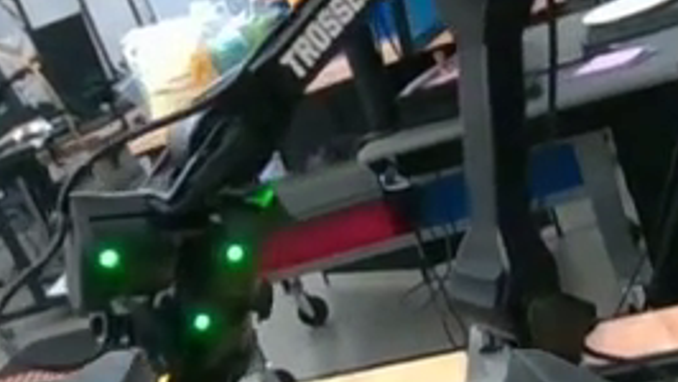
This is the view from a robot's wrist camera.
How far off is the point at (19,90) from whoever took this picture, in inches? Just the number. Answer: 169.4
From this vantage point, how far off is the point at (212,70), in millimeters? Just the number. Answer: 2366
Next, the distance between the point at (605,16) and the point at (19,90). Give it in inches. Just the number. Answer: 142.1
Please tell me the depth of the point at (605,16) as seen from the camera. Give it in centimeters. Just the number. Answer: 140.8
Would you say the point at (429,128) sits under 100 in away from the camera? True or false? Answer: true
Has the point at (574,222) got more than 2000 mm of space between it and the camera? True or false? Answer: true
